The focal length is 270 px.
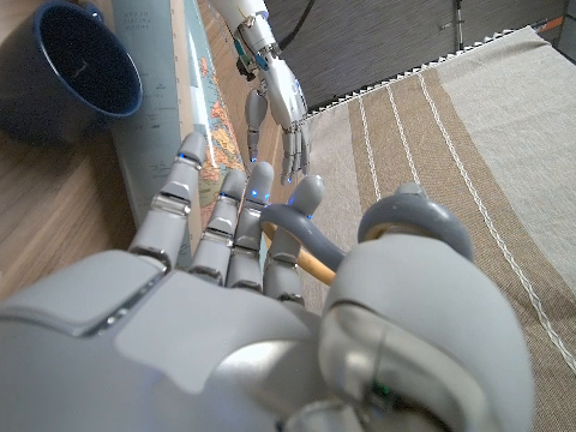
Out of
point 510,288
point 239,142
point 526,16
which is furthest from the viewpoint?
point 526,16

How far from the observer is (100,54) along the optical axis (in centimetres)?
25.0

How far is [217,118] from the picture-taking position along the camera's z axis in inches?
13.34

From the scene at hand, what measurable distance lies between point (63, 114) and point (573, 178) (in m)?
0.859

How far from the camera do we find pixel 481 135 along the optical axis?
727mm

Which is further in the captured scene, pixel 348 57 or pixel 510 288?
pixel 348 57

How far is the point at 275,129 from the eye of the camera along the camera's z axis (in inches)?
35.64

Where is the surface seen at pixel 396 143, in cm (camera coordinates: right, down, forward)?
(34.5, -21.2, 85.0)

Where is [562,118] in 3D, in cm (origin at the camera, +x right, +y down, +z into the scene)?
(67.0, -22.0, 65.3)

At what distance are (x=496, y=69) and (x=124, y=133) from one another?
1.057 meters

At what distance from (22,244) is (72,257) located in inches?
1.56

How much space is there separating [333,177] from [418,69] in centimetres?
53.2

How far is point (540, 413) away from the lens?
0.391 m

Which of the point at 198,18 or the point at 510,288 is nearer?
the point at 198,18

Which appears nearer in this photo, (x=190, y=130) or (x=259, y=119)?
(x=190, y=130)

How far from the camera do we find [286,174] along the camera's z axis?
534 millimetres

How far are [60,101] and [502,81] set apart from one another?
1.051 m

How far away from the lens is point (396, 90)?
100.1cm

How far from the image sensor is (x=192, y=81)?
0.281 meters

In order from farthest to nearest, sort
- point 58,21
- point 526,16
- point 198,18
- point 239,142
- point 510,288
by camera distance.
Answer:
point 526,16 → point 239,142 → point 510,288 → point 198,18 → point 58,21

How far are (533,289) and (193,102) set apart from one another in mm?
621

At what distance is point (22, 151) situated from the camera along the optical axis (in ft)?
0.817

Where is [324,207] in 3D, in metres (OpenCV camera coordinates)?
(0.115, -0.025, 0.837)
